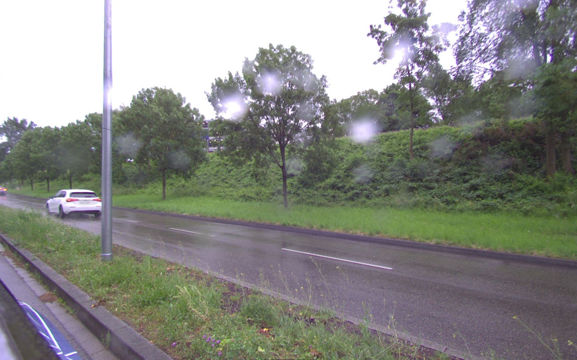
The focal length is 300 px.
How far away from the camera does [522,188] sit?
14012 millimetres

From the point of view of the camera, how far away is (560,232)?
30.7ft

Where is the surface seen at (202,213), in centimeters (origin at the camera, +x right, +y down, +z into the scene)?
(-448, 183, 1644)

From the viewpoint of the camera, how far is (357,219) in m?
12.6

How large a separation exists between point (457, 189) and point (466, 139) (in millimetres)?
6664

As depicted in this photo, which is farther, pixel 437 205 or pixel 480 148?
pixel 480 148

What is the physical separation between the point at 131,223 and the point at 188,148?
41.0ft

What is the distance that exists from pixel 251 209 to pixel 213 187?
14.1 metres

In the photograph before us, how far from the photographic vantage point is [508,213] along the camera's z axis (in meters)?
12.4

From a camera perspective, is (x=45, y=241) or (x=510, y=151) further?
(x=510, y=151)

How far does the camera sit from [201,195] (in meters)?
27.3

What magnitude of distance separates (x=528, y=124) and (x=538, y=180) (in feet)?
22.8

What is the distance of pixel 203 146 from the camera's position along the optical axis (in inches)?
1072

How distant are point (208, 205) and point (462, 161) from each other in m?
16.2

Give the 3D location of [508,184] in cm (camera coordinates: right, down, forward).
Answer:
(1102, 28, 1471)

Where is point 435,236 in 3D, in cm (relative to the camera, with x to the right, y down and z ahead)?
(448, 167, 886)

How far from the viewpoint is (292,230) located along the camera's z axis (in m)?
11.7

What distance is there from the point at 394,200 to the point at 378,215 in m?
3.51

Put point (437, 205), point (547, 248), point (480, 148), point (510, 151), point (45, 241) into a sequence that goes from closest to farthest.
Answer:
point (45, 241) → point (547, 248) → point (437, 205) → point (510, 151) → point (480, 148)

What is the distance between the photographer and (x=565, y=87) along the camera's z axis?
27.0 ft

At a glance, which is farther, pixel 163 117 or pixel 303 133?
pixel 163 117

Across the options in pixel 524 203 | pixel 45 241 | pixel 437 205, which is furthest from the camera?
pixel 437 205

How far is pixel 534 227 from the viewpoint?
10.0 meters
